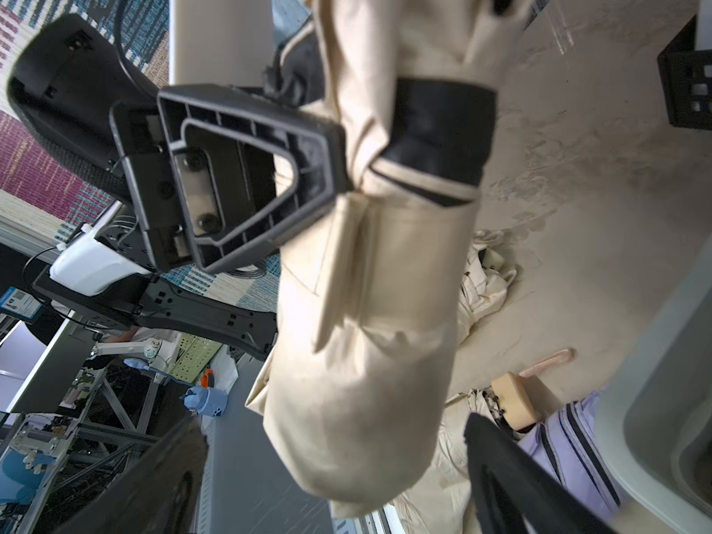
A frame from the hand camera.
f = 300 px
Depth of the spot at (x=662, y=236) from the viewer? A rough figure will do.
32 cm
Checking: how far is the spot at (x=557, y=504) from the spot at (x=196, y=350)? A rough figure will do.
114 cm
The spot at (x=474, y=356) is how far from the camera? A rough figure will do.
40 cm
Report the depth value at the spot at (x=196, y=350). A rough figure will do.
100 cm
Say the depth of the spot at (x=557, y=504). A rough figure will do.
6 cm
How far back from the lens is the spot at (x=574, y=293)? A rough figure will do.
35 cm
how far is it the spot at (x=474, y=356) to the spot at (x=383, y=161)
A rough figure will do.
37 cm
